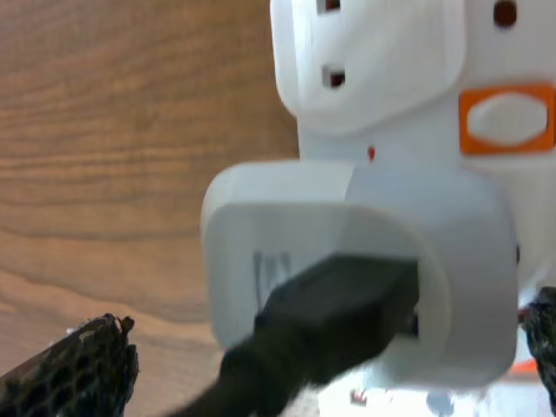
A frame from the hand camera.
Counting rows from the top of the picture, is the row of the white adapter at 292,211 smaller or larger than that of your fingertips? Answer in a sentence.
The row number is smaller for the white adapter at 292,211.
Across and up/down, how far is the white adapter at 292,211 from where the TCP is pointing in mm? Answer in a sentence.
Getting the TCP in line with the white adapter at 292,211 takes 3 mm left and 35 mm up.
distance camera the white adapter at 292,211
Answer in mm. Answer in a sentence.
The white adapter at 292,211 has a depth from the camera of 78 mm.
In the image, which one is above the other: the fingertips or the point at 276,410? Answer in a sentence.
The fingertips appear above the point at 276,410 in the image.
